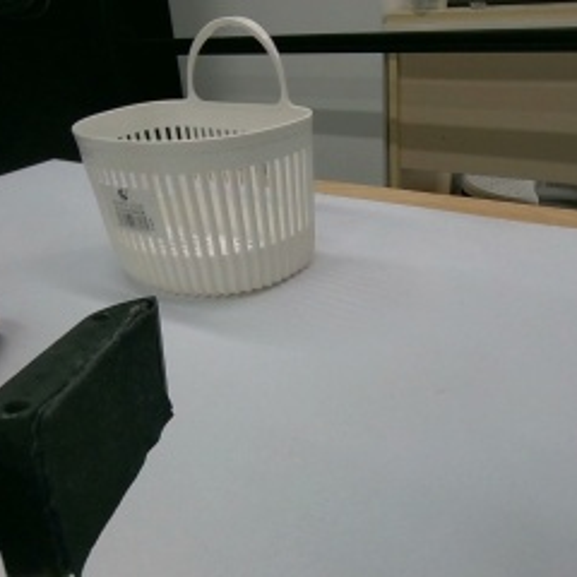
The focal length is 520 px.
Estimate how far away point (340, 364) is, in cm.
26.3
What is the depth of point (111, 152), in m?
0.292
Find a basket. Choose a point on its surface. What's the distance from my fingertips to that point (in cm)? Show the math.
Where the fingertips would meet: at (378, 318), depth ≈ 11.2 cm
Basket: at (195, 162), depth ≈ 28.2 cm
Forward = object depth − fingertip depth = 28.2 − 11.2 = 17.0 cm
Right of the fingertips ≈ -8.5 cm
Down from the fingertips ≈ -7.5 cm
Distance = √(forward² + right² + down²) = √(17.0² + (-8.5)² + (-7.5)²) = 20.4 cm
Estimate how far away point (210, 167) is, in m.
0.284
